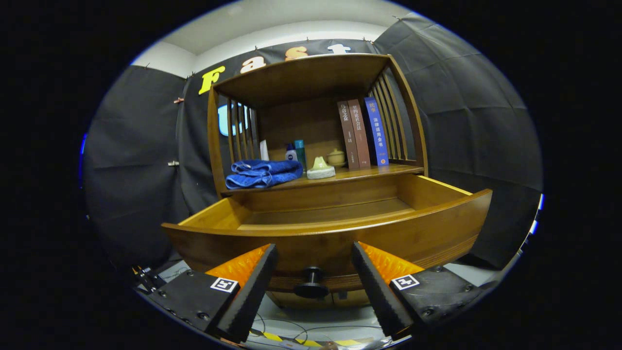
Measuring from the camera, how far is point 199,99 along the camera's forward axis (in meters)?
0.97

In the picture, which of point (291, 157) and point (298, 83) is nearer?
point (298, 83)

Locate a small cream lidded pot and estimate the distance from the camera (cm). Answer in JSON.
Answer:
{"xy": [335, 157], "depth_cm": 58.1}

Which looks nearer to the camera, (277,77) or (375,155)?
(277,77)

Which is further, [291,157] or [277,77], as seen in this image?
[291,157]

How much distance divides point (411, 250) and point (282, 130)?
0.70 m

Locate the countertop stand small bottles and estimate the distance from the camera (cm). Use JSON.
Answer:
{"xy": [293, 154], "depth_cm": 64.1}

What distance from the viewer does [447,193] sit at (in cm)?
21.0

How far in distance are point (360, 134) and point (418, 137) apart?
0.21 m

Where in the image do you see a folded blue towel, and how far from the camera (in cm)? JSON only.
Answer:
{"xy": [262, 173], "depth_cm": 38.9}

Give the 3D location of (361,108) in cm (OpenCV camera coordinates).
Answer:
(17.2, -31.1, 51.4)

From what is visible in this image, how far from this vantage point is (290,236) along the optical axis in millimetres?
143

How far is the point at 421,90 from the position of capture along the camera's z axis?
68.9 cm

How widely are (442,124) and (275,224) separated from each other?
101.2 centimetres

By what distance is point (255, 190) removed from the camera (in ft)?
1.23

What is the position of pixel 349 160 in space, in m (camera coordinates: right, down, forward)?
(0.116, -0.081, 0.519)

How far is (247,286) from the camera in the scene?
0.07m

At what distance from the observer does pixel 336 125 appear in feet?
2.14

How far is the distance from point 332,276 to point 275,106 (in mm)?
761

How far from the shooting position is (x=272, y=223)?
0.42 meters
